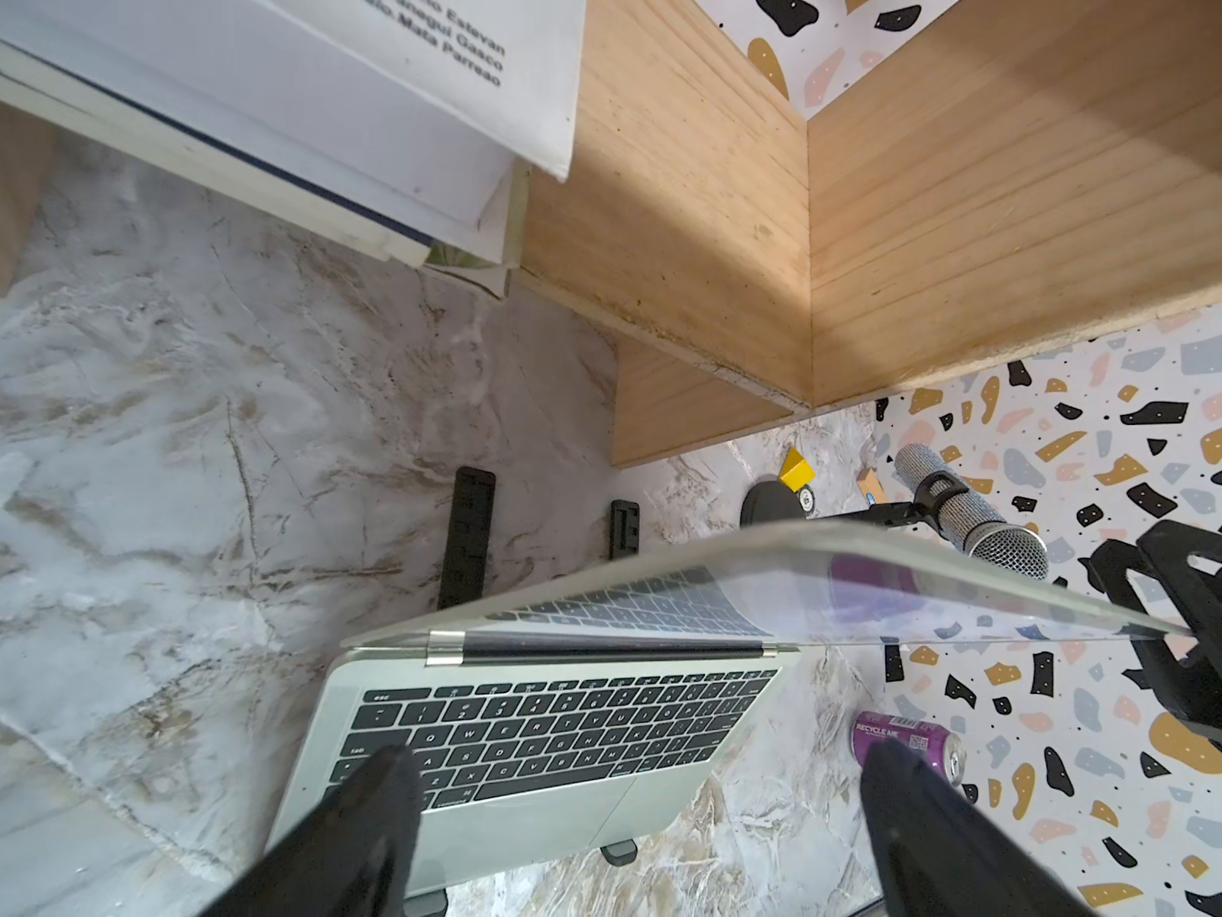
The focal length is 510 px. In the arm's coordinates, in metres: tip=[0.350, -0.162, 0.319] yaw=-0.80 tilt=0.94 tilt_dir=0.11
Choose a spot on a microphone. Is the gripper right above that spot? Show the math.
Microphone: pixel (979, 533)
Going straight down, the gripper lands at: (403, 678)
Gap right in the picture ~ 0.355 m
Gap up in the picture ~ 0.073 m
Picture right, in the arm's axes = (cos(yaw), sin(yaw)) = (cos(-0.80), sin(-0.80)) = (0.697, -0.717)
Picture up, in the arm's axes = (-sin(yaw), cos(yaw)) = (0.717, 0.697)
Move = gap right * picture right + gap up * picture up = 0.355 * (0.697, -0.717) + 0.073 * (0.717, 0.697) = (0.300, -0.204) m
Target = tip + move = (0.350, -0.162) + (0.300, -0.204) = (0.650, -0.366) m
Length of the move = sqrt(0.300**2 + (-0.204)**2) = 0.363 m
Lined up (within 0.02 m)? 0.363 >= 0.02, so no
